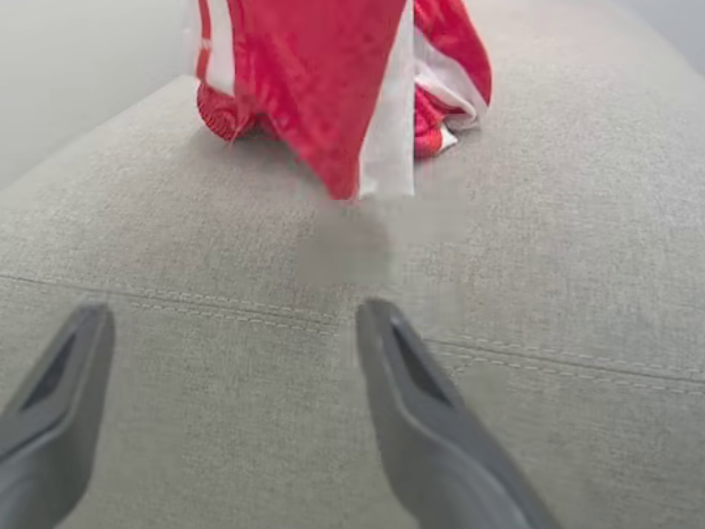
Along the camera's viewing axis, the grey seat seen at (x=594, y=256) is 31.0 cm out.
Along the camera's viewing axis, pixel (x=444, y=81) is 38.7 cm out.
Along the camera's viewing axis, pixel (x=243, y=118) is 39.2 cm out.
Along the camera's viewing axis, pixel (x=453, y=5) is 37.0 cm out.
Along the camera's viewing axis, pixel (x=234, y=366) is 29.8 cm out.
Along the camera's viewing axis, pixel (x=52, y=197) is 37.7 cm out.
